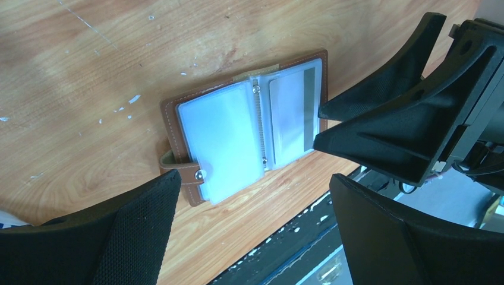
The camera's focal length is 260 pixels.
The longest side of the card holder near (243,124) is approximately 149 mm.
